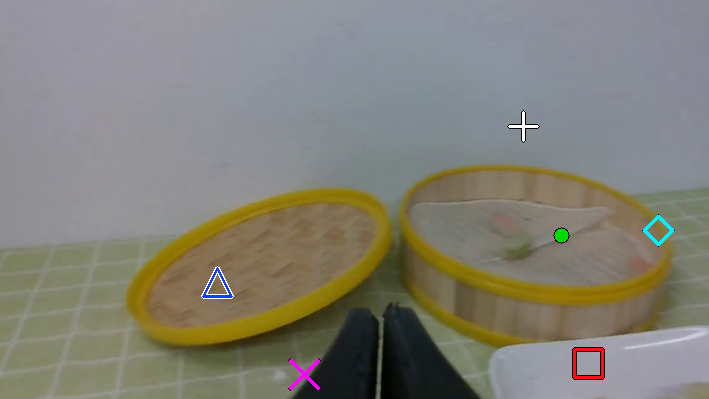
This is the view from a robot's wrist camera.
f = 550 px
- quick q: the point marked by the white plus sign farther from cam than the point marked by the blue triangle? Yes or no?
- Yes
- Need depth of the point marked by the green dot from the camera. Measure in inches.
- 23.4 inches
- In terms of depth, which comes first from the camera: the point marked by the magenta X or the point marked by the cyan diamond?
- The point marked by the magenta X
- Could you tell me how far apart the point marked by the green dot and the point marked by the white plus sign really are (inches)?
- 6.0 inches
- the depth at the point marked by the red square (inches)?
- 17.6 inches
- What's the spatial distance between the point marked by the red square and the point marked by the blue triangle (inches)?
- 13.7 inches
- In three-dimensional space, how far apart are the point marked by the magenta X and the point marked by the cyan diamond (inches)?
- 14.4 inches
